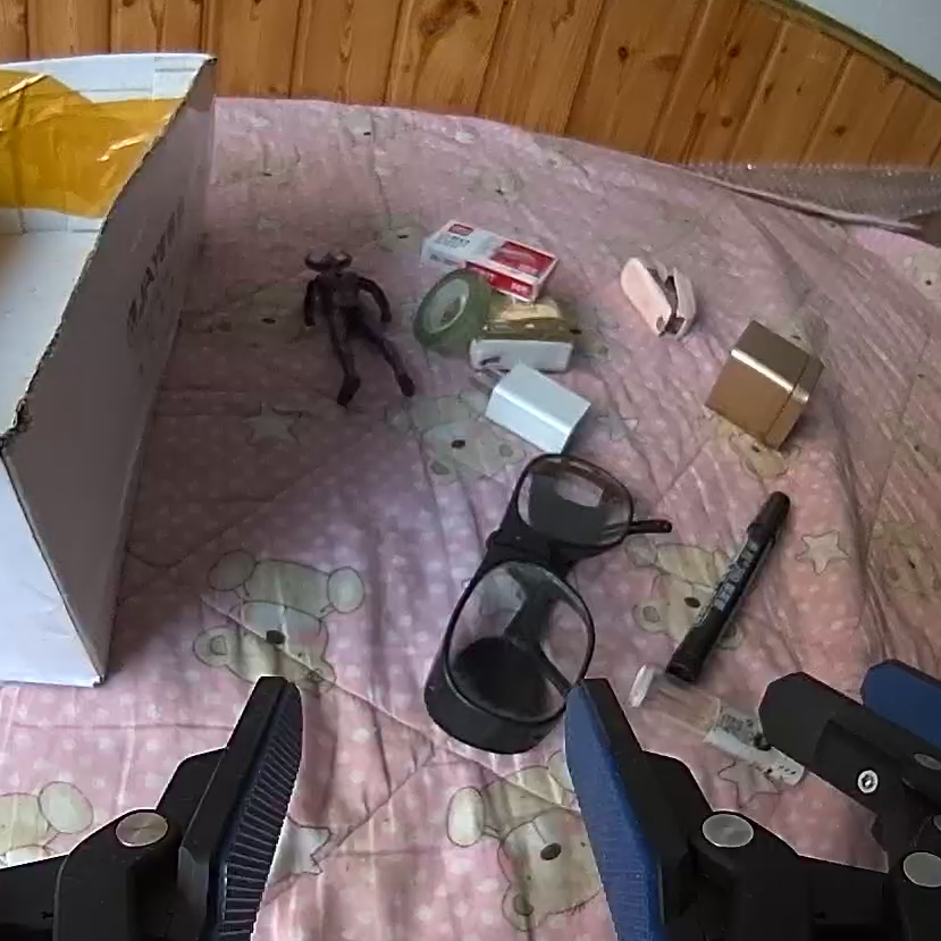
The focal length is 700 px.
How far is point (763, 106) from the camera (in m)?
0.581
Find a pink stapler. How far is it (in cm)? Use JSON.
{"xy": [658, 296], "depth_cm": 41.1}
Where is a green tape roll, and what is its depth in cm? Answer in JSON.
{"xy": [454, 308], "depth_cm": 36.5}
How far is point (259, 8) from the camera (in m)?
0.502
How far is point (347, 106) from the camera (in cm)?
57.0
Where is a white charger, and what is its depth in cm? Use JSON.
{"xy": [539, 410], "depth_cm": 32.1}
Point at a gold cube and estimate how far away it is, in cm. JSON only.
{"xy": [766, 381], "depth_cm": 34.6}
